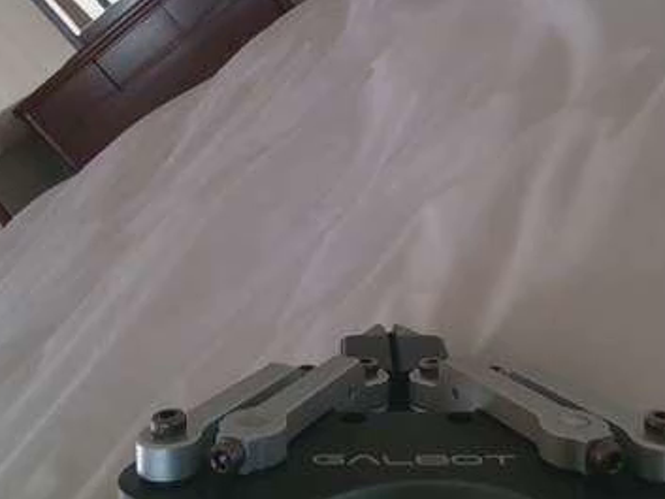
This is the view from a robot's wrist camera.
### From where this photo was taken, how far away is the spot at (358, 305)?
29.6 cm

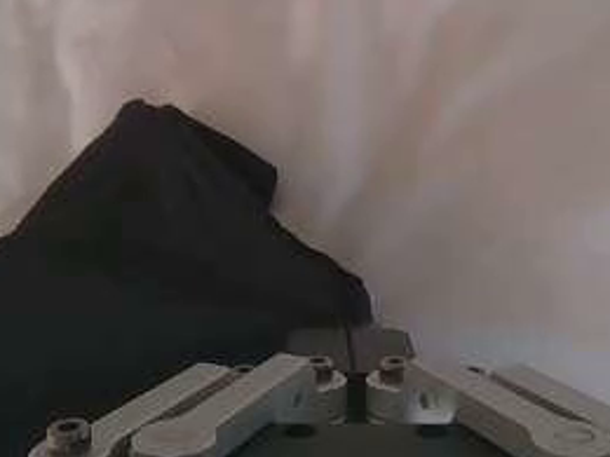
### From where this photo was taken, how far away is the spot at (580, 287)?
24.4 cm

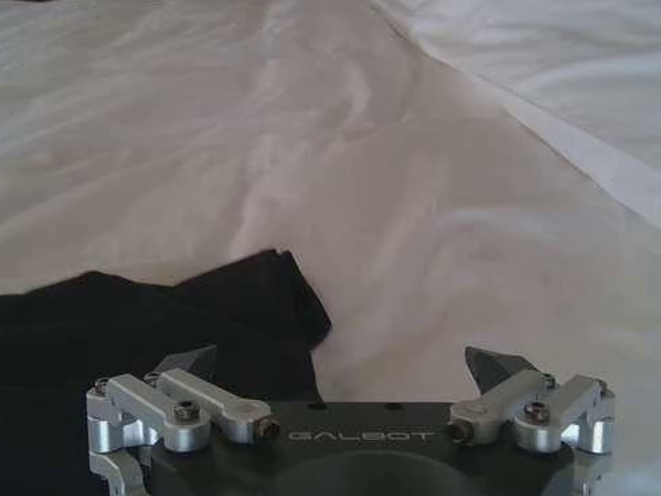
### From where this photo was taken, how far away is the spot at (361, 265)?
34.4 cm

